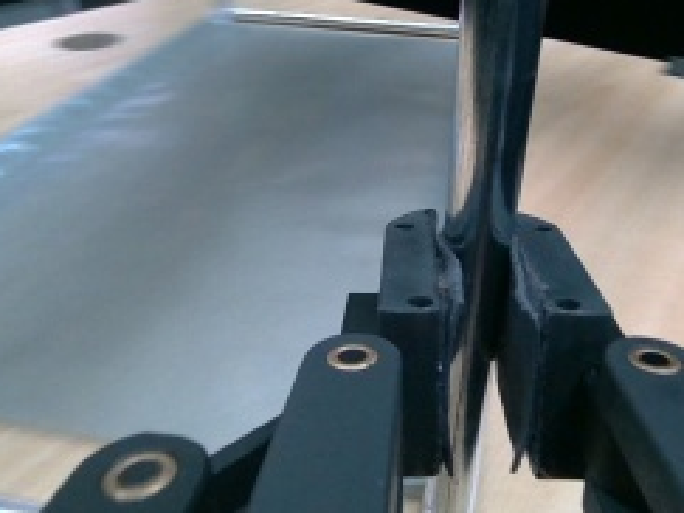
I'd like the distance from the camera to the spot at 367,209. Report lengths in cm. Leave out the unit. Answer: 29.7
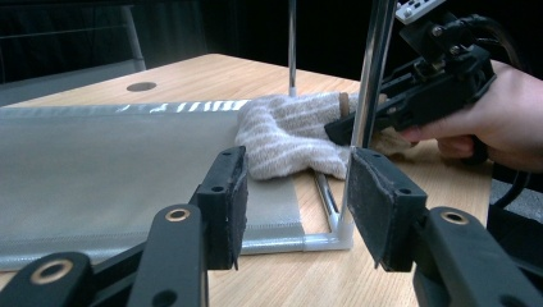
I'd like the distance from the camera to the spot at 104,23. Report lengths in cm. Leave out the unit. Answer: 158.1
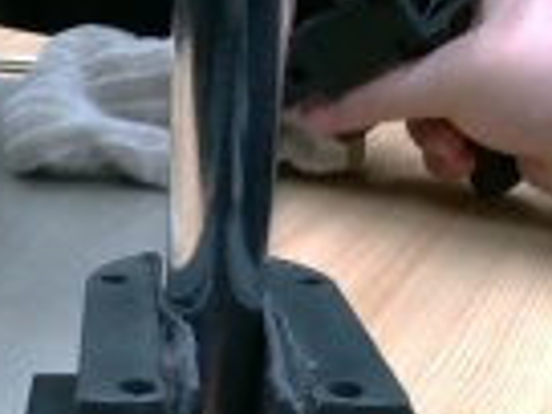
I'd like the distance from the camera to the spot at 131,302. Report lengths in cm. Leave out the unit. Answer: 9.6
